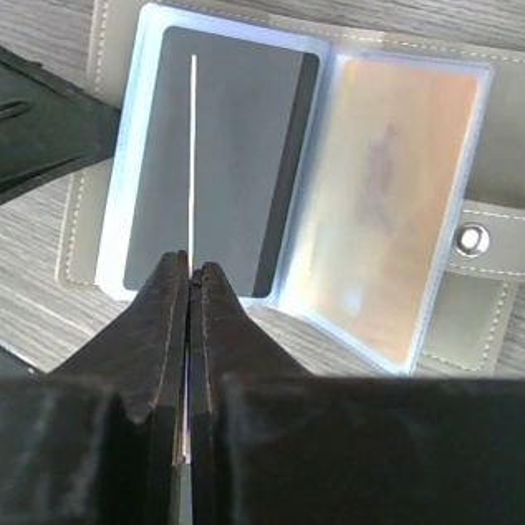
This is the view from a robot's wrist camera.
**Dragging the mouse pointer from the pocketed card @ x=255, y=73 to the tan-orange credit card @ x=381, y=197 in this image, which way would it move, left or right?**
right

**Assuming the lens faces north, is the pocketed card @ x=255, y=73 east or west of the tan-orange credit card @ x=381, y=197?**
west

